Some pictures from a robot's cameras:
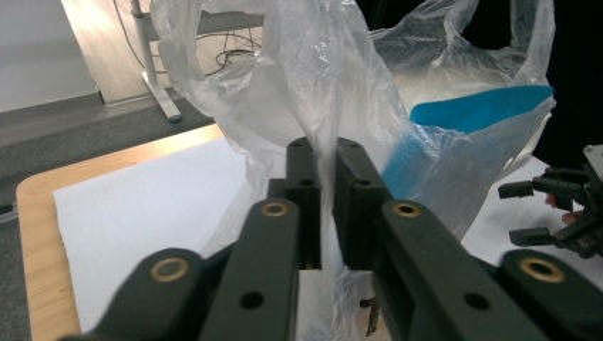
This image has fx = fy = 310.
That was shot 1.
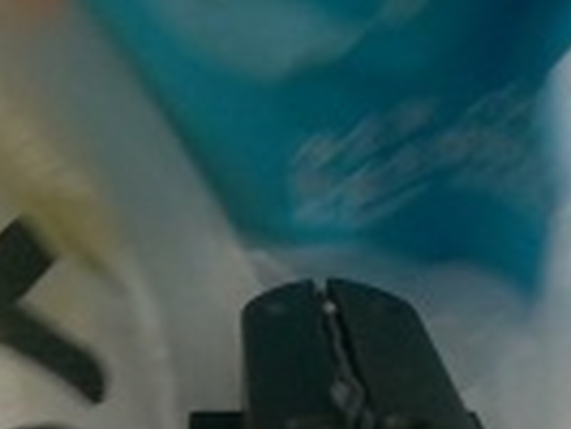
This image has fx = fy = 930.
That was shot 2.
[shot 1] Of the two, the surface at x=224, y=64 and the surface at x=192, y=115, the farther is the surface at x=224, y=64.
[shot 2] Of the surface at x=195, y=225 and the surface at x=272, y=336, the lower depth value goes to the surface at x=272, y=336.
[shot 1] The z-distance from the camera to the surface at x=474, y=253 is 40.1cm.
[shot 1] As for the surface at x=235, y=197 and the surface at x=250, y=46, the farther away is the surface at x=250, y=46.
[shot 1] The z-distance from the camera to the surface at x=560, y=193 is 39.1cm.
